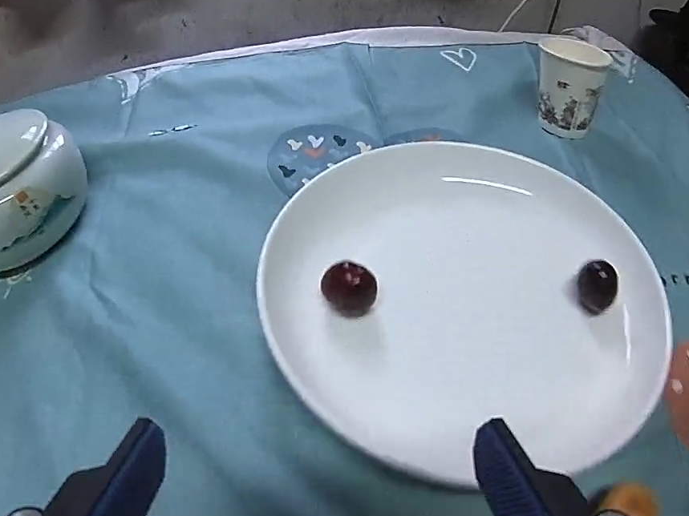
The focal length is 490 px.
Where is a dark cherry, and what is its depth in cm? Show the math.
Pixel: (350, 288)
Edges: (329, 267), (370, 308)
Size in the image = sqrt((370 - 329)**2 + (308 - 267)**2) = 58 px
Actual size ~ 3.3 cm
Distance = focal length * actual size / size in the image = 490 * 3.3 / 58 = 27.9 cm
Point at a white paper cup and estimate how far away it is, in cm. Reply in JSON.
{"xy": [573, 68], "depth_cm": 35.2}
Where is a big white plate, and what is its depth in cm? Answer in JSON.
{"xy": [476, 242], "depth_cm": 32.4}
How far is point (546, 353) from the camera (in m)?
0.268
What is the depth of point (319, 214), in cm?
32.0
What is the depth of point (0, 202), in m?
0.287
